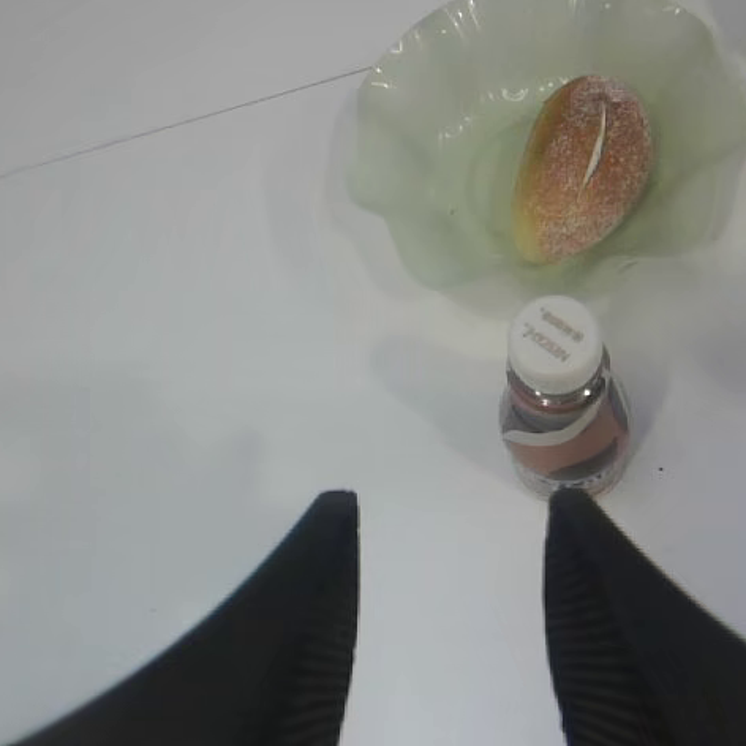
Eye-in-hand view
Say which is nearer to the lens: the coffee bottle or the bread. -> the coffee bottle
Estimate the physical length of the bread from the picture. -> approx. 102 mm
Distance of the green plate from the lens? -> approx. 460 mm
Judging by the image, how wide do you think the bread is? -> approx. 66 mm
